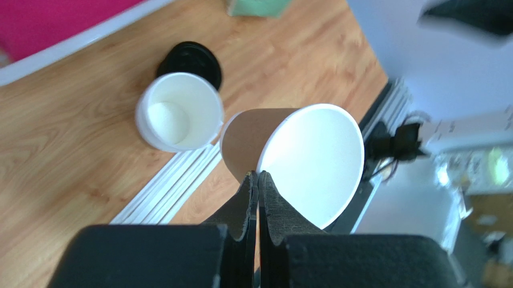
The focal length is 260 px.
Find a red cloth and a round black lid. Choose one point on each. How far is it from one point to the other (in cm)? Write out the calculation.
Red cloth: at (40, 22), depth ≈ 27.8 cm
Round black lid: at (191, 59), depth ≈ 39.5 cm
Offset across the image ≈ 13.3 cm
Depth offset = 39.5 − 27.8 = 11.7 cm
Distance = √(offset across the image² + depth offset²) = √(13.3² + 11.7²) = 17.7 cm
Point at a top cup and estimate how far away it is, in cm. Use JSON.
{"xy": [178, 110], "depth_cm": 37.0}
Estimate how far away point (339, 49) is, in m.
0.698
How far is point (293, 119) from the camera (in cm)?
14.9
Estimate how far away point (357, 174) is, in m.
0.190
